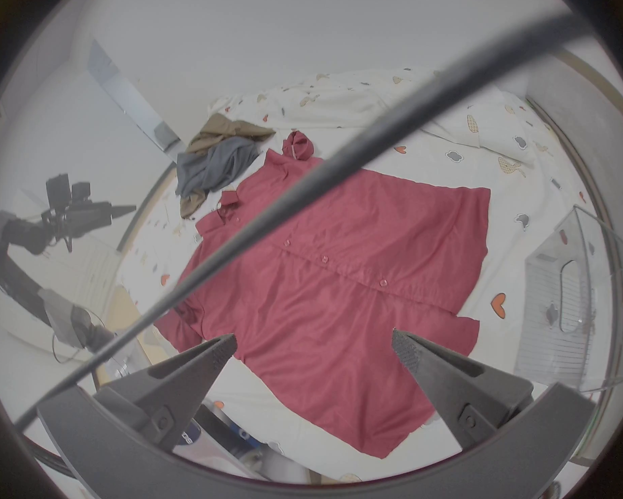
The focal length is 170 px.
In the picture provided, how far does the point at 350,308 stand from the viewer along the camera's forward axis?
262mm

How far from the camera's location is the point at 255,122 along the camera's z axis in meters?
0.760

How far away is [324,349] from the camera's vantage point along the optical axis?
9.67 inches

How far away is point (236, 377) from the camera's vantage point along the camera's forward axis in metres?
0.272

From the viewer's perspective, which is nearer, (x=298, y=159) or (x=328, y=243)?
(x=328, y=243)

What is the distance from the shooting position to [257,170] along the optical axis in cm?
53.1

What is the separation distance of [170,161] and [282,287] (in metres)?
3.607

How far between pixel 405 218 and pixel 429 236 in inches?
2.16

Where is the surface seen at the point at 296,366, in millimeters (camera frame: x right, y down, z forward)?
(-24, 185, 245)

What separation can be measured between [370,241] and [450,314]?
172mm

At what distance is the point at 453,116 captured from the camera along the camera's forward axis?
0.302m

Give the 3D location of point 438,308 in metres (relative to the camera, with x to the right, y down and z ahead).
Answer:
(0.177, 0.082, 0.203)

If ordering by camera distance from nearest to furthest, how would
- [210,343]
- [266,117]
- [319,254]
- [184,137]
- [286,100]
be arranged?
[210,343] < [319,254] < [286,100] < [266,117] < [184,137]

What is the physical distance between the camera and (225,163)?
0.517m

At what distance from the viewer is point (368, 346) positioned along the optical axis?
0.226 m

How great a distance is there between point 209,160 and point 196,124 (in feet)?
4.719

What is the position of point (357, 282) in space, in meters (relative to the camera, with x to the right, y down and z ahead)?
(0.074, 0.054, 0.277)

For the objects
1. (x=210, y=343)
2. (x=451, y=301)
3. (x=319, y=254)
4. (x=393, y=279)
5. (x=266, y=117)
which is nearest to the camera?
(x=210, y=343)

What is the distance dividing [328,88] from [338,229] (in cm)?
62.7

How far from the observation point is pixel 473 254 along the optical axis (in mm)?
214

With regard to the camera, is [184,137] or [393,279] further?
[184,137]

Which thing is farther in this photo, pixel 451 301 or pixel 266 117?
pixel 266 117

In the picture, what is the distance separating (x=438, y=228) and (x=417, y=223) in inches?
1.51
